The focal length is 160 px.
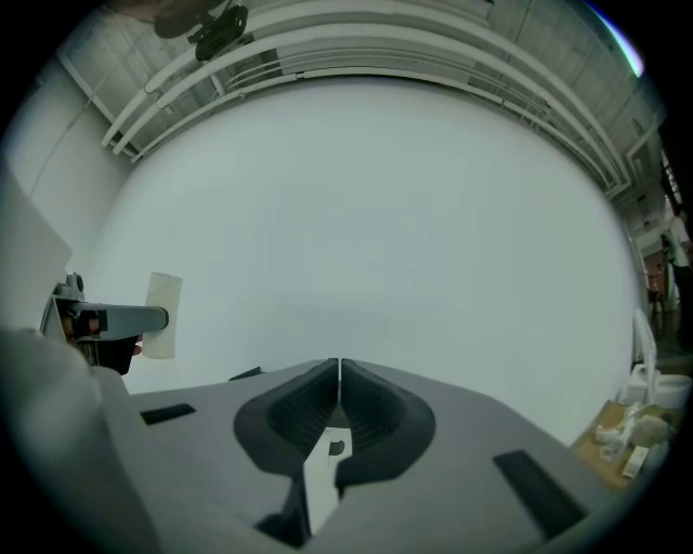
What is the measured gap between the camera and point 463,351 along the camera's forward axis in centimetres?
24.7

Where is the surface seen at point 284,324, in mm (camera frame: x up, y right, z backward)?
(-82, -109, -272)

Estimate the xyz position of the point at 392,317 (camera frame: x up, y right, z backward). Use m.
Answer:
(-0.068, 0.079, -0.269)

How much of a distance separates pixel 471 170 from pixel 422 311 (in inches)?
18.32

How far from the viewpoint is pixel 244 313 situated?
0.28 m

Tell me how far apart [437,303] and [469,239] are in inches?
6.79

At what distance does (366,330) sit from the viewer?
0.866ft

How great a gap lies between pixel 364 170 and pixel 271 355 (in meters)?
0.46

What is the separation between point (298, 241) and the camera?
12.41 inches

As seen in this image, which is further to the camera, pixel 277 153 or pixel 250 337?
pixel 277 153

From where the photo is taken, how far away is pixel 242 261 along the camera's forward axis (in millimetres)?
309

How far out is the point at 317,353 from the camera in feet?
0.84

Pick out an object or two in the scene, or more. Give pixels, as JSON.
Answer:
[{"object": "tube", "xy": [165, 291]}]

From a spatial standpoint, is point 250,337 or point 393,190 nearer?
point 250,337

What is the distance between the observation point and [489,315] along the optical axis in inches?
10.28

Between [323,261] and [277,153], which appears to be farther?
[277,153]

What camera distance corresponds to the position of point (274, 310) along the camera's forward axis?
27.9cm

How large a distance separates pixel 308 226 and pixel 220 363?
13.00 inches
